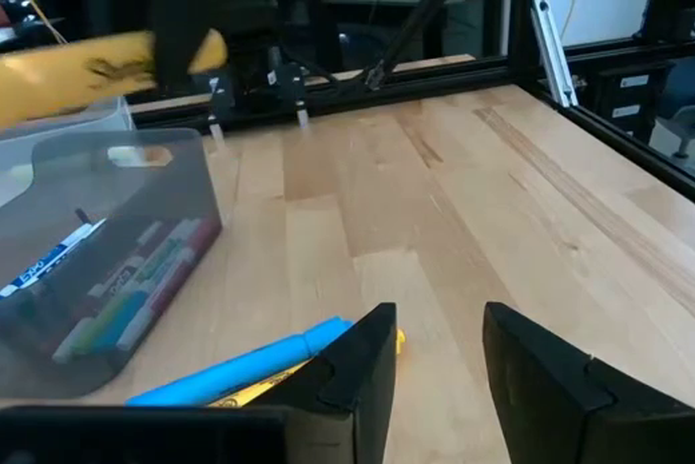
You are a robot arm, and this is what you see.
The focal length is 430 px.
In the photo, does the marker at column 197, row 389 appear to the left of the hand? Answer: yes
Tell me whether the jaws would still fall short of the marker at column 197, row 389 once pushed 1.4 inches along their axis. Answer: yes
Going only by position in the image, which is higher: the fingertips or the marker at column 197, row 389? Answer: the fingertips
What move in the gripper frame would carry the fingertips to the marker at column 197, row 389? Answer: left by 4.7 inches; down by 3.6 inches; forward by 3.5 inches
